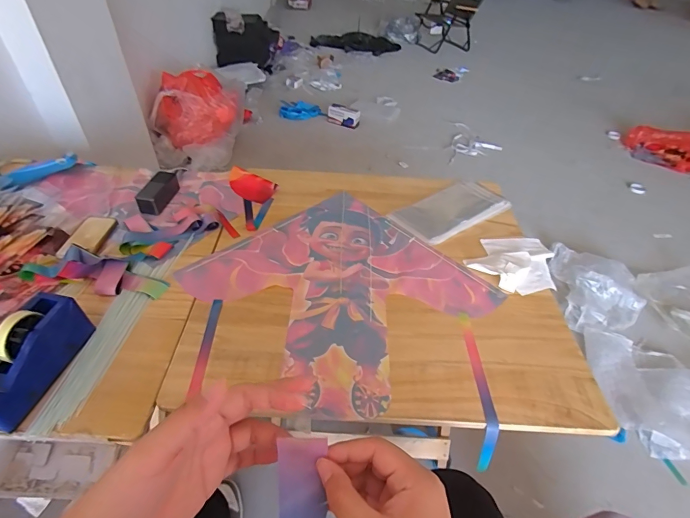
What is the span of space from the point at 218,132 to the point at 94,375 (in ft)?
5.671

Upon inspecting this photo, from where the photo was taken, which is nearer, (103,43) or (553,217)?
(103,43)

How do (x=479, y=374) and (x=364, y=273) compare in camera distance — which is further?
(x=364, y=273)

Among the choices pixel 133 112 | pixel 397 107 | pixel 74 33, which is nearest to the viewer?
pixel 74 33

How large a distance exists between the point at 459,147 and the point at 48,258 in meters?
2.139

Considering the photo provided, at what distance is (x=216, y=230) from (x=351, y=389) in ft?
1.706

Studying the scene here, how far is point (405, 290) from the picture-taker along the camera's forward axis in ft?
2.688

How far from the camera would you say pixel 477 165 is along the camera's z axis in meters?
2.207

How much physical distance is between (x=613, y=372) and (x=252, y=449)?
1.352 m

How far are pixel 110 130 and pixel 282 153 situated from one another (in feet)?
2.957

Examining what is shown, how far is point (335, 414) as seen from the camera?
0.596 metres

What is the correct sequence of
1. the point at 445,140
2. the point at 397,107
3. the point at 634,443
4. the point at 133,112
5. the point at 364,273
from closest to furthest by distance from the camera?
the point at 364,273 → the point at 634,443 → the point at 133,112 → the point at 445,140 → the point at 397,107

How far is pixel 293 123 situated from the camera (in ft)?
8.177

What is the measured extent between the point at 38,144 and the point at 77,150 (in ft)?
0.436

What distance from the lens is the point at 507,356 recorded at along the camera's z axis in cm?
71.3

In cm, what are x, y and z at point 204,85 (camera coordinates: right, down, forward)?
(-74.2, -91.0, 199.9)

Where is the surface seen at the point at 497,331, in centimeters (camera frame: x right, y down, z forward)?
(30.4, 14.7, 75.4)

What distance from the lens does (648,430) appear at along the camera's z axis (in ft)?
3.600

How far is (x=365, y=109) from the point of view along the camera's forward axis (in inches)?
101.49

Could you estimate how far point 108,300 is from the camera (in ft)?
2.433

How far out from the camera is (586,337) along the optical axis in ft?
4.361

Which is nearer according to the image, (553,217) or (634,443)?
(634,443)

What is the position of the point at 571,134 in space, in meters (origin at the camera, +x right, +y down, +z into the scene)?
(1.436, -0.784, 2.456)
